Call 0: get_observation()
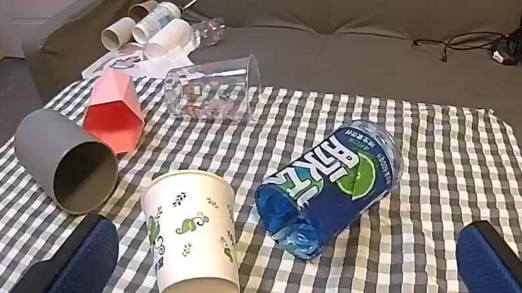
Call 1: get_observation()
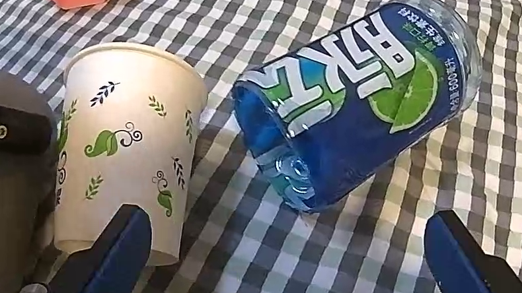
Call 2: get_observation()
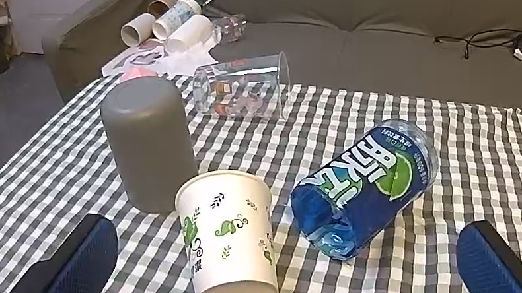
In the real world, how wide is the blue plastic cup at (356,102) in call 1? Close to 59 mm.
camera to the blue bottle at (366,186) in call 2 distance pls About 266 mm from the camera.
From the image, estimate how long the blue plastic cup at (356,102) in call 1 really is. My estimate is 122 mm.
